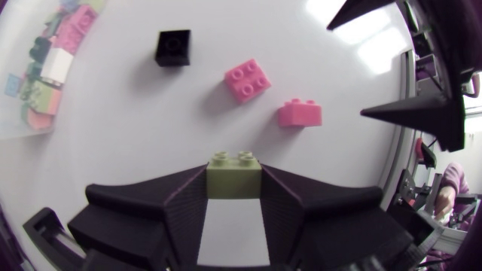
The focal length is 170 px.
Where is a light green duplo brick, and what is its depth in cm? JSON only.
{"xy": [234, 167], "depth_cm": 9.2}
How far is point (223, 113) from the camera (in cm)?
16.1
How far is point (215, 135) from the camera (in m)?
0.158
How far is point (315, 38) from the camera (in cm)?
18.3
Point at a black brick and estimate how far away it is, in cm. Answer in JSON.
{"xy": [174, 47], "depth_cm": 14.0}
